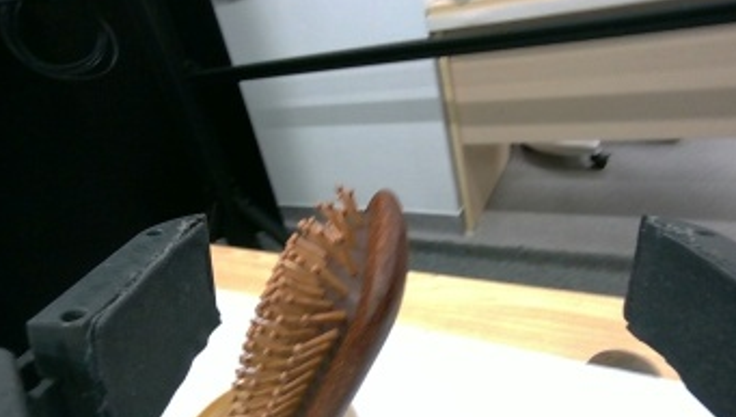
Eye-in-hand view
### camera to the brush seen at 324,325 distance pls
146mm

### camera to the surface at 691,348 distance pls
78mm

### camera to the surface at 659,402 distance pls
293mm

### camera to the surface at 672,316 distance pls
82mm

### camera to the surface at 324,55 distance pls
1119mm

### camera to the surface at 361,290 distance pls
143mm

